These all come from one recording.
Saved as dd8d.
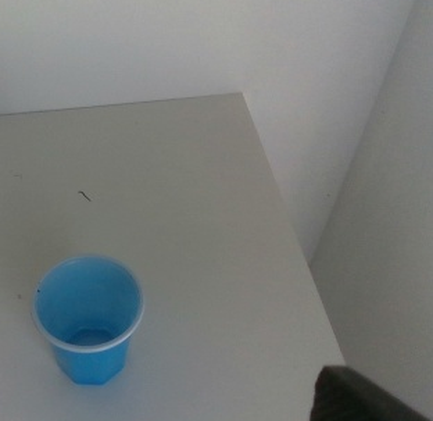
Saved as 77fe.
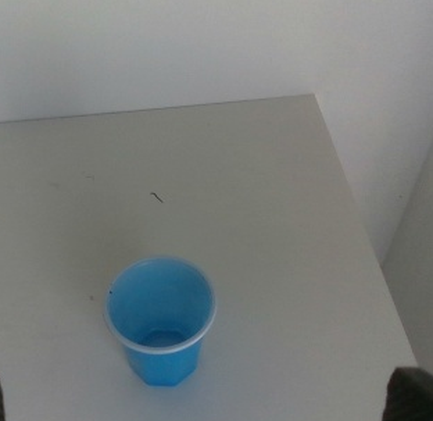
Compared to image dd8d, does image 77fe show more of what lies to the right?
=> No
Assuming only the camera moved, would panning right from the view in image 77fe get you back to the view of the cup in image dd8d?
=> Yes
